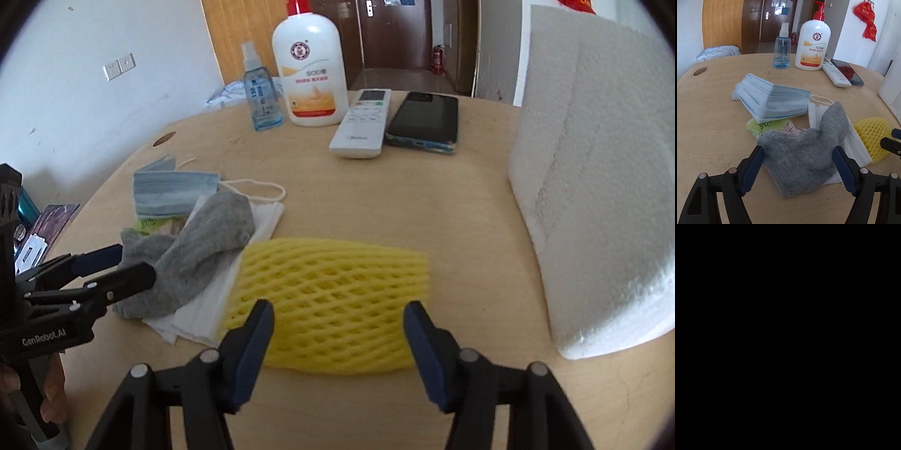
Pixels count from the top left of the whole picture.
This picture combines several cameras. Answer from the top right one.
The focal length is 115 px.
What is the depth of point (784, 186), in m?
0.10
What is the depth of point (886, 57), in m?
1.45
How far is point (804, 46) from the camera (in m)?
0.25
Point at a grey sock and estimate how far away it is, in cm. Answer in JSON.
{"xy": [806, 145], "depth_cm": 12.2}
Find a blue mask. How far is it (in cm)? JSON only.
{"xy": [771, 101], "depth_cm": 12.9}
